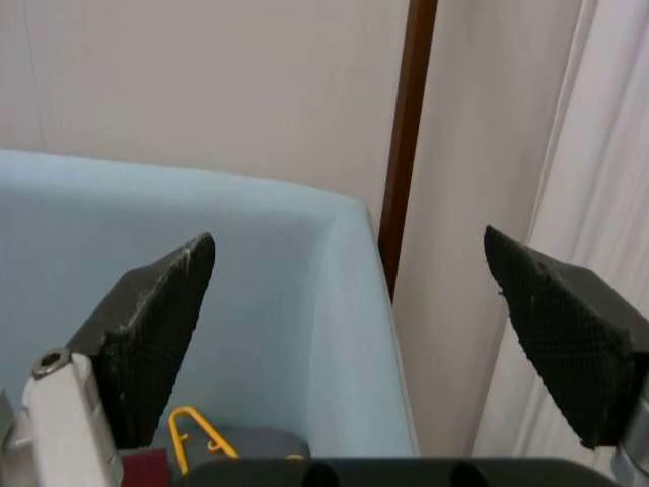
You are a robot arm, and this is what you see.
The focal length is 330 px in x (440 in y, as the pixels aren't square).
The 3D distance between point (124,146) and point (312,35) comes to 17.0 inches.
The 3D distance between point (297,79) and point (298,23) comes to 3.1 inches.
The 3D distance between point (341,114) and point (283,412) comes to 19.2 inches.
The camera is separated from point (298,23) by 26.0 inches.
